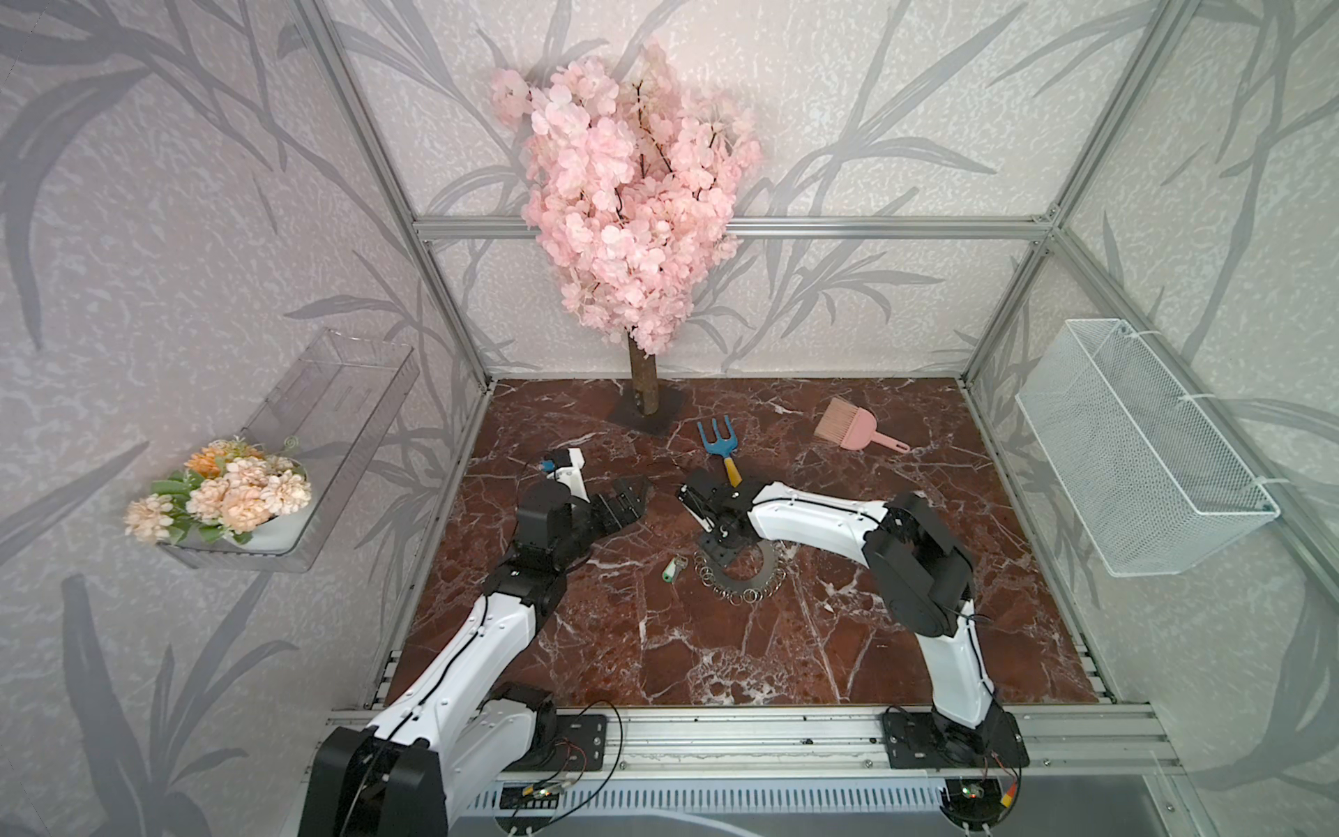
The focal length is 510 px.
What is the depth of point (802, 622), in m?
0.869
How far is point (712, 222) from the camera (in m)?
0.768
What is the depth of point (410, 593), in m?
0.944
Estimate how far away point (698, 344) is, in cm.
120.8
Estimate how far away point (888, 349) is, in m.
1.230
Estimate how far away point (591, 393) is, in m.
1.211
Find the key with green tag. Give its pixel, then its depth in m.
(678, 563), 0.930 m
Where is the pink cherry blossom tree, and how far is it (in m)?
(632, 213), 0.761 m
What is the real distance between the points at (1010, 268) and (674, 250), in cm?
74.8
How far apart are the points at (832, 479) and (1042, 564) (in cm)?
41.0
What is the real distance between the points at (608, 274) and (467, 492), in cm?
59.1
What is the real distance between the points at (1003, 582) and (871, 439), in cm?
36.0
